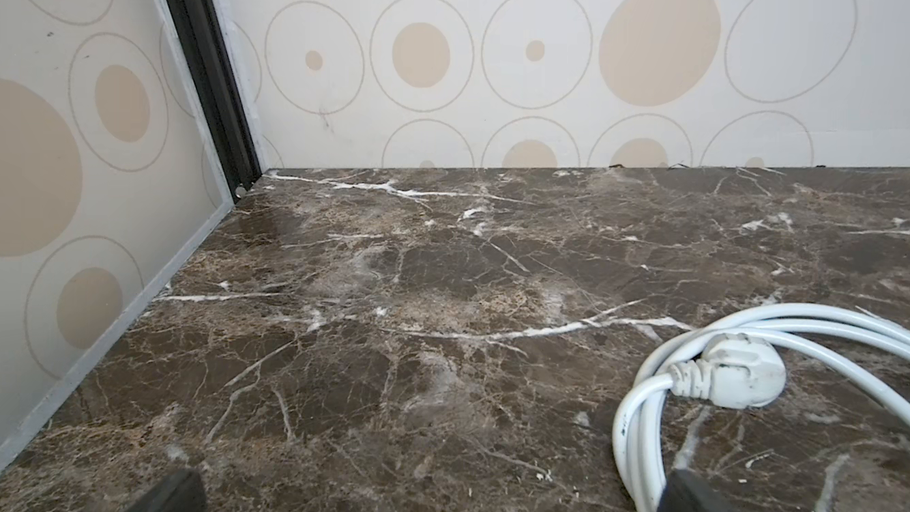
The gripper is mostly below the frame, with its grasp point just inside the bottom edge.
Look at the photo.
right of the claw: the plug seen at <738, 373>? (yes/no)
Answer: yes
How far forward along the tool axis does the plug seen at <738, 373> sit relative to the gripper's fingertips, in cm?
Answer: 9.8 centimeters
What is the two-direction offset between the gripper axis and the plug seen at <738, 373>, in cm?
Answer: right by 14.4 centimeters; down by 6.0 centimeters
